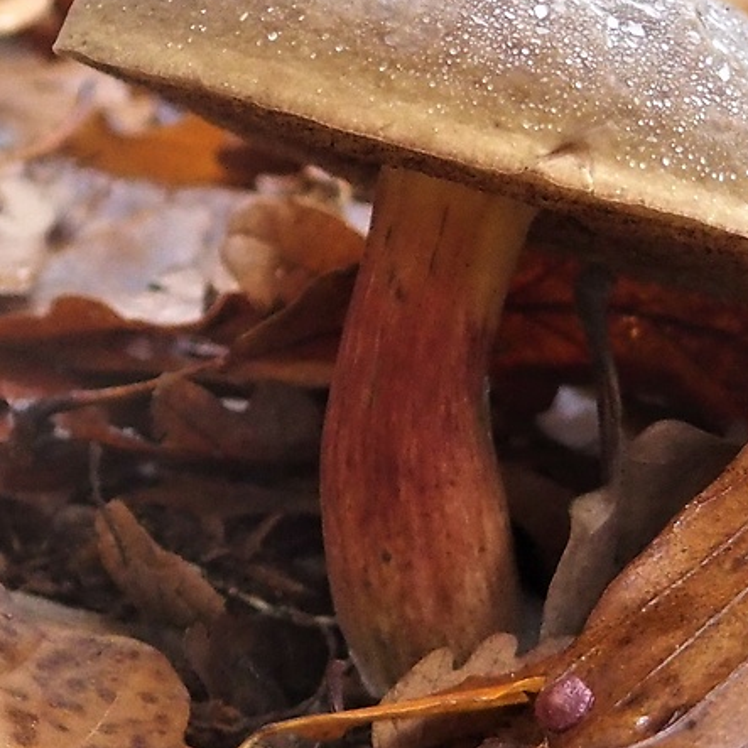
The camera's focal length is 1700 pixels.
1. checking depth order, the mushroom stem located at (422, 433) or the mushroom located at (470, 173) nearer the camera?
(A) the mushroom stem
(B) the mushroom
B
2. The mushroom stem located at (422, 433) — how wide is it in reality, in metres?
0.015 m
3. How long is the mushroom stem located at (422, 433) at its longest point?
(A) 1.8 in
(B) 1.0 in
A
